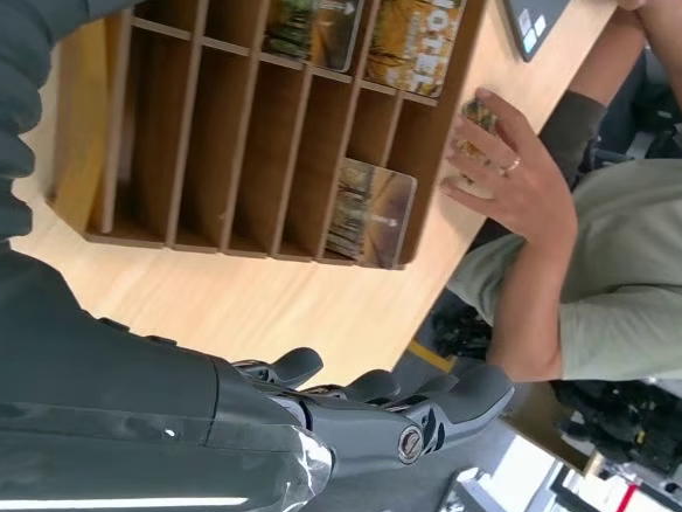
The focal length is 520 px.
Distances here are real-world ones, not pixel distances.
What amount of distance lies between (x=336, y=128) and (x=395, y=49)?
0.174 ft

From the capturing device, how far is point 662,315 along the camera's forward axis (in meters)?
0.57

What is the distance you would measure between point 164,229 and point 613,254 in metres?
0.59

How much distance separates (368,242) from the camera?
314mm

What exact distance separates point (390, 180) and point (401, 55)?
68 mm

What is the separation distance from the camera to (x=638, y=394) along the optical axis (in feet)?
3.59

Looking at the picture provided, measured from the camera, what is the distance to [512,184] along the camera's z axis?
1.457ft

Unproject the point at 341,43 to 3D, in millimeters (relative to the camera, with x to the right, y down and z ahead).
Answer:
(1, -104, 255)

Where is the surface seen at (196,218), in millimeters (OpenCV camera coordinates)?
(-82, -22, 307)

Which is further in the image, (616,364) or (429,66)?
(616,364)

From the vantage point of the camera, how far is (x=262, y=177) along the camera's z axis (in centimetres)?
29.9

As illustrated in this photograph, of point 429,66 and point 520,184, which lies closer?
point 429,66

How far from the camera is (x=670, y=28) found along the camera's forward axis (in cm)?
60.0

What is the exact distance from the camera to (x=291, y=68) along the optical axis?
271 millimetres

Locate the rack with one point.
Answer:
[238, 146]

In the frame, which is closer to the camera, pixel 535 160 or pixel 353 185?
pixel 353 185

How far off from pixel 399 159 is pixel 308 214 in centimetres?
6.5

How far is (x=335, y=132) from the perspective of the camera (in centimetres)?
28.5
